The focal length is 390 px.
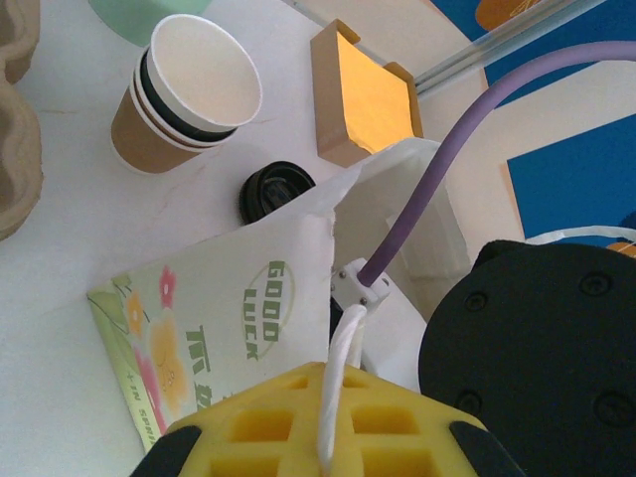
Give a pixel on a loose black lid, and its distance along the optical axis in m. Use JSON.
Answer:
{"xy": [273, 191], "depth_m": 0.431}

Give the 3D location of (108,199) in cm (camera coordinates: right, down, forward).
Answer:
(-18.3, -3.4, 33.8)

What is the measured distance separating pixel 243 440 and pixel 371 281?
0.115 meters

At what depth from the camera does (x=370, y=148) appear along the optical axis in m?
0.571

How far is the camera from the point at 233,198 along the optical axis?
1.418 ft

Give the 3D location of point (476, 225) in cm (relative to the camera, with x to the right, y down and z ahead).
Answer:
(32.0, -2.6, 79.0)

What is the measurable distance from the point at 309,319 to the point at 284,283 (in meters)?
0.016

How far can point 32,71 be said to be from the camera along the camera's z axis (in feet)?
1.048

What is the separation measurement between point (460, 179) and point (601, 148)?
0.248 m

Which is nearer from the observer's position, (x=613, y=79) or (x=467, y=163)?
(x=613, y=79)

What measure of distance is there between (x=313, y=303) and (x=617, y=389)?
3.52 inches

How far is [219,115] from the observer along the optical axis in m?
0.336

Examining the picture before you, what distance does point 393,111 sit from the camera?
2.161 feet

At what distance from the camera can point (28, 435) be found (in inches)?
10.35

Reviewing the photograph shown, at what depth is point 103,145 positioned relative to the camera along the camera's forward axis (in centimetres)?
34.6

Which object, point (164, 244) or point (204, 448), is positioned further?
point (164, 244)

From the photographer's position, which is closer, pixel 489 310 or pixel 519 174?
pixel 489 310

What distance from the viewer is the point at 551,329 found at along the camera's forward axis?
84mm
